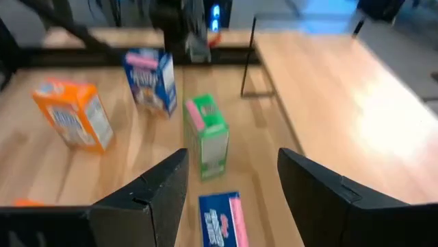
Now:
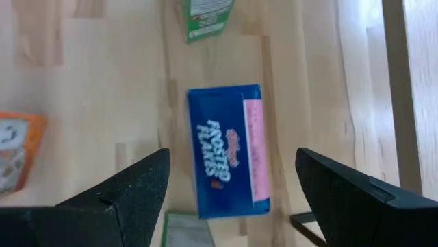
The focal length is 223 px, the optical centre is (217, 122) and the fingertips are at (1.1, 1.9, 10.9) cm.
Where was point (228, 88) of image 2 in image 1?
[221, 194]
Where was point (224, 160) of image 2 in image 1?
[220, 233]
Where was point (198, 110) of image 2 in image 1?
[204, 205]
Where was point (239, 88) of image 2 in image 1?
[227, 194]
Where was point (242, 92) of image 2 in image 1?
[228, 194]
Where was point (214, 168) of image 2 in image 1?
[214, 239]
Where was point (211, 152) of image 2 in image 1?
[212, 229]
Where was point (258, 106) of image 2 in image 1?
[238, 202]
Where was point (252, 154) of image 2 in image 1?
[236, 229]
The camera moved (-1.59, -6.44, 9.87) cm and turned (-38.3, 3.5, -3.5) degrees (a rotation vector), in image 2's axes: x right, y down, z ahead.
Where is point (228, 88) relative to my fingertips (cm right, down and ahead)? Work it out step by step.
Match in image 1: (221, 194)
Lens distortion: small
With the camera's turn undone = (221, 194) rotated by (38.3, -3.5, 3.5) degrees = (207, 39)
Disparity in y = 39 − 88 = -49 px
Pixels from centre = 39 − 122 = -83 px
Depth = (focal length × move down − pixels from centre × move ahead) / disparity = (223 × (-6.44) − (-83) × 9.87) / (-49) = (-1436.12 − (-819.21)) / (-49) = -616.91 / (-49) = 12.6 cm
Right of the camera = (x − centre x) × depth / focal length = (228 − 217) × 12.6 / 223 = 0.6 cm
Down from the camera = (y − centre y) × depth / focal length = (88 − 122) × 12.6 / 223 = -1.9 cm
From the fingertips = (right, down, depth) − fingertips = (0.6, -1.9, 12.6) − (1.1, 1.9, 10.9) = (-0.5, -3.8, 1.7) cm
Between the fingers? no
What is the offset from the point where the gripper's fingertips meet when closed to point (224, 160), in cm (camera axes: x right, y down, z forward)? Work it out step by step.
Match in image 1: (220, 233)
Lens distortion: small
With the camera's turn undone = (220, 233) rotated by (38.3, -3.5, 3.5) degrees = (204, 75)
Disparity in y = 75 − 160 = -85 px
Pixels from centre = 75 − 122 = -47 px
Depth = (focal length × move down − pixels from centre × move ahead) / disparity = (223 × (-6.44) − (-47) × 9.87) / (-85) = (-1436.12 − (-463.89)) / (-85) = -972.23 / (-85) = 11.4 cm
Right of the camera = (x − centre x) × depth / focal length = (224 − 217) × 11.4 / 223 = 0.4 cm
Down from the camera = (y − centre y) × depth / focal length = (160 − 122) × 11.4 / 223 = 1.9 cm
From the fingertips = (right, down, depth) − fingertips = (0.4, 1.9, 11.4) − (1.1, 1.9, 10.9) = (-0.7, 0.0, 0.5) cm
Between the fingers? yes
